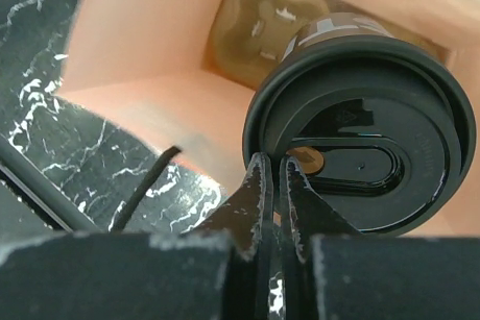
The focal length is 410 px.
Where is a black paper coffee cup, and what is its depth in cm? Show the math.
Position in the image: (372, 114)
Edge pixels: (273, 71), (462, 180)
Size in pixels = √((462 − 273)² + (180 − 71)²) = 218 px
Physical size ≈ 8.0 cm
Depth = focal length × physical size ÷ size in pixels = 410 × 8.0 ÷ 218 = 15.0 cm
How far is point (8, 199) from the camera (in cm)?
48.7
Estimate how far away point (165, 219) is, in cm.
47.3
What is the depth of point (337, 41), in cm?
14.2
